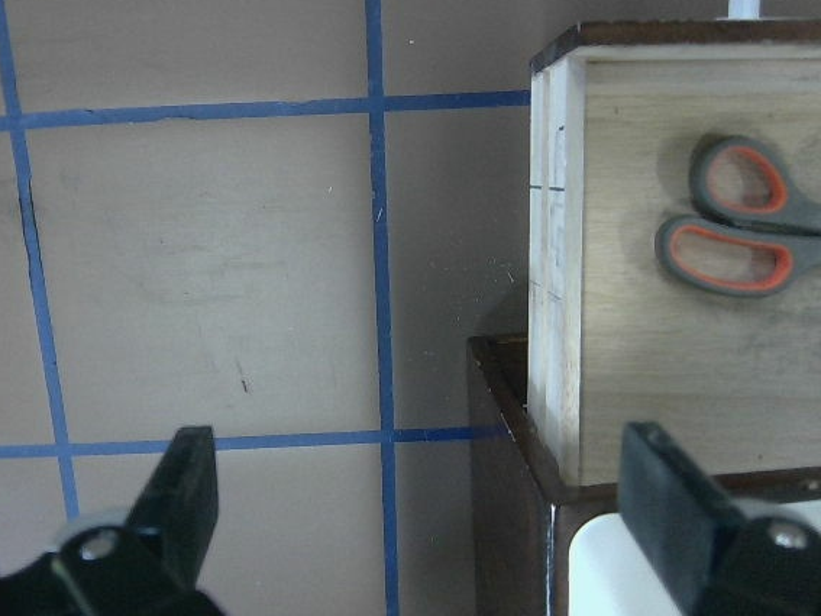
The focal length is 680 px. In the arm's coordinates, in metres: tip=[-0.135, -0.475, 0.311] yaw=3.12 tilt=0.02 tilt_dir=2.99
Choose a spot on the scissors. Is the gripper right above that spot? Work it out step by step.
Scissors: at (765, 223)
Where the gripper would land: (385, 228)
Gap right in the image ≈ 0.185 m
Gap up in the image ≈ 0.020 m
Image right, in the arm's axes = (cos(yaw), sin(yaw)) = (cos(3.12), sin(3.12)) = (-1.000, 0.022)
Image up, in the arm's axes = (-sin(yaw), cos(yaw)) = (-0.022, -1.000)
Move = gap right * image right + gap up * image up = 0.185 * (-1.000, 0.022) + 0.020 * (-0.022, -1.000) = (-0.185, -0.016) m
Goal = tip + move = (-0.135, -0.475) + (-0.185, -0.016) = (-0.320, -0.491) m
Length of the move = sqrt((-0.185)^2 + (-0.016)^2) = 0.186 m
Lined up (within 0.02 m)? 0.186 >= 0.02, so no
